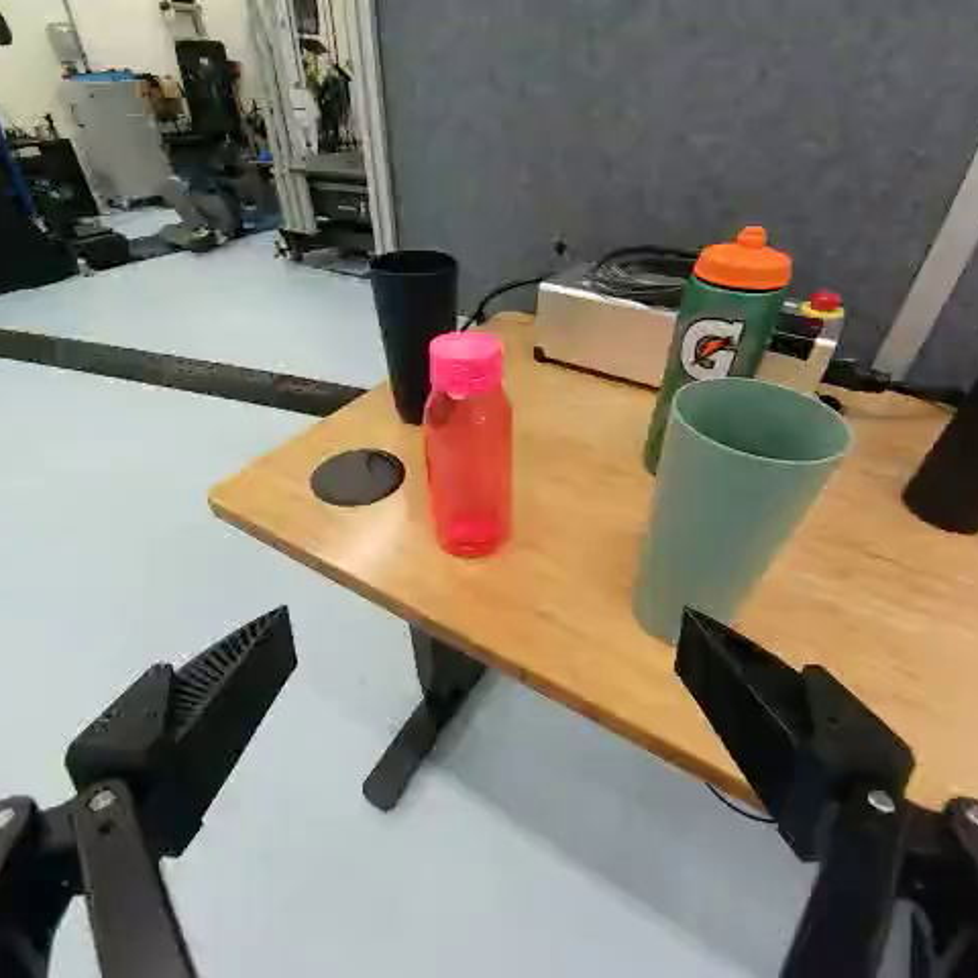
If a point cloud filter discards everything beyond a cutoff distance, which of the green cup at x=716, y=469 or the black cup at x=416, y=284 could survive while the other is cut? the green cup
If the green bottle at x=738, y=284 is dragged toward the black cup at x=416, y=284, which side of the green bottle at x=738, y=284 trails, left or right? right
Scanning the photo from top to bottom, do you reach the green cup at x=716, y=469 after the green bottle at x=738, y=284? yes
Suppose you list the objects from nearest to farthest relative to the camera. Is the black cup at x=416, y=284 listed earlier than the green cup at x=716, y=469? no
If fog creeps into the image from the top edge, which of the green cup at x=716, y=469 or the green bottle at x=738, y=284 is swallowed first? the green bottle
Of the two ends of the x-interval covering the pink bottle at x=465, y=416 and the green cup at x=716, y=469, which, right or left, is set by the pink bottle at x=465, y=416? left
